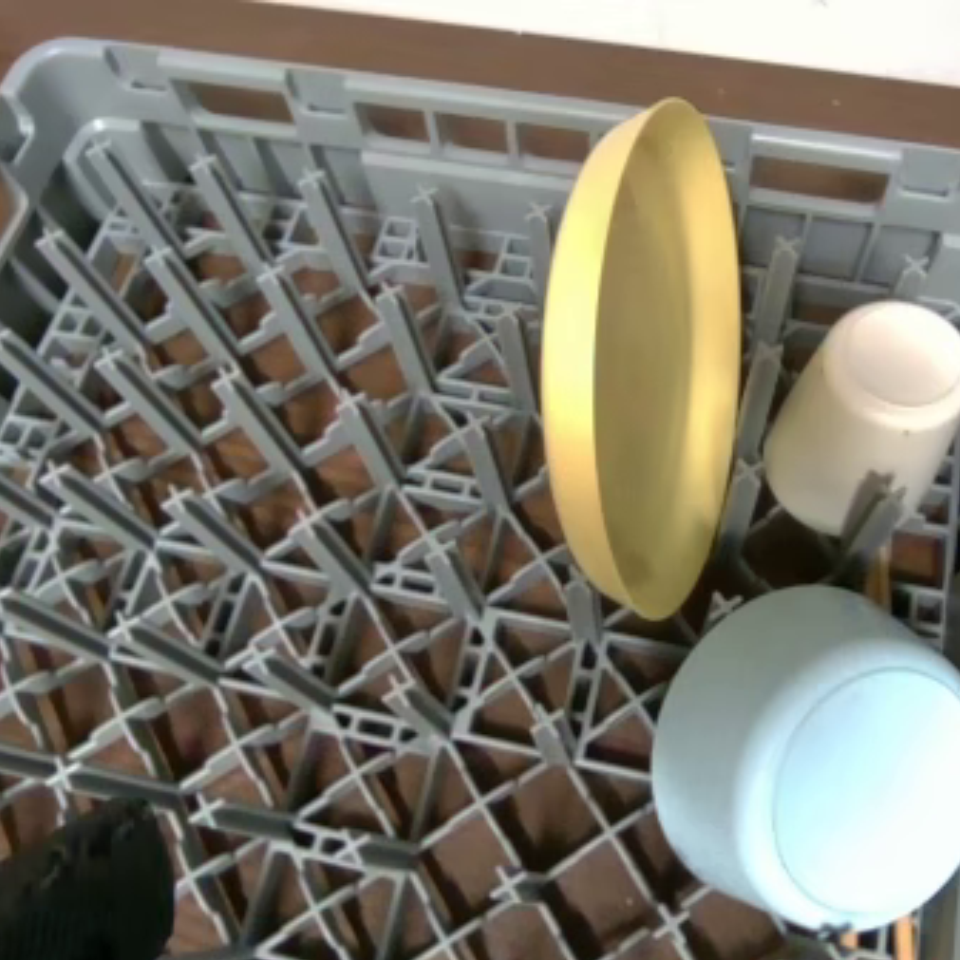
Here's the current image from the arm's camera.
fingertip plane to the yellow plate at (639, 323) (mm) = 297
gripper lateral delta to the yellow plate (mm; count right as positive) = +26
